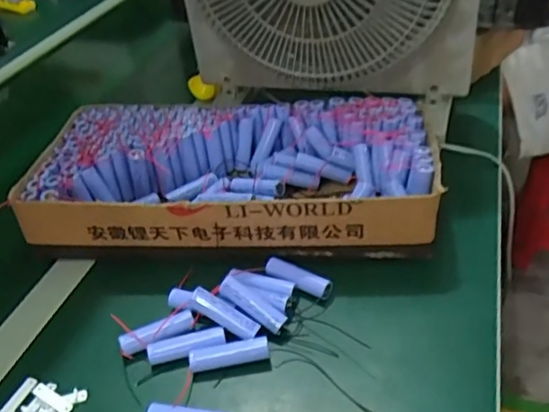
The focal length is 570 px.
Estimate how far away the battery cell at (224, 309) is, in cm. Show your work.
Edge pixels: (191, 295), (256, 334)
Actual size ≈ 6.5 cm
Apparent size = √((256 − 191)² + (334 − 295)²) = 76 px
Distance from the camera = focal length × actual size ÷ apparent size = 570 × 6.5 ÷ 76 = 48.8 cm
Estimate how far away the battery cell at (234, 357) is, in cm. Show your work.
Edge pixels: (188, 362), (268, 347)
Actual size ≈ 6.7 cm
Apparent size = √((268 − 188)² + (362 − 347)²) = 81 px
Distance from the camera = focal length × actual size ÷ apparent size = 570 × 6.7 ÷ 81 = 47.1 cm
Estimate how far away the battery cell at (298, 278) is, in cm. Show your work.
Edge pixels: (266, 263), (331, 291)
Actual size ≈ 6.6 cm
Apparent size = √((331 − 266)² + (291 − 263)²) = 71 px
Distance from the camera = focal length × actual size ÷ apparent size = 570 × 6.6 ÷ 71 = 53.0 cm
